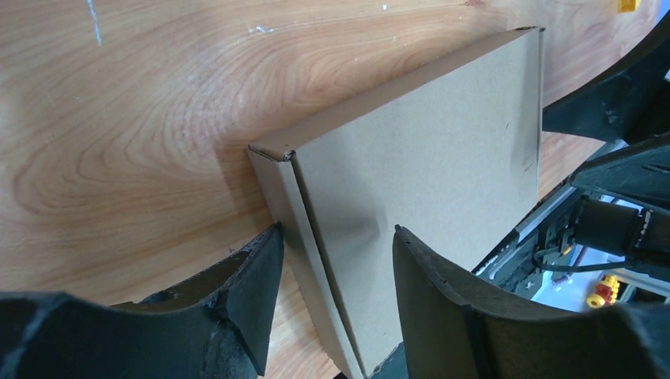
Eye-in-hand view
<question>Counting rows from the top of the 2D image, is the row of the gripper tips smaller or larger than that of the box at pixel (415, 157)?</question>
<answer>larger</answer>
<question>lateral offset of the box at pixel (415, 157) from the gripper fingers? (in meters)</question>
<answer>right by 0.036</answer>
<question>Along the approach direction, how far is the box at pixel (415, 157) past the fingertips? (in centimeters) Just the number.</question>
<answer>3.3</answer>
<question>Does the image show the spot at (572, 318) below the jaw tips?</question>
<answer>yes</answer>
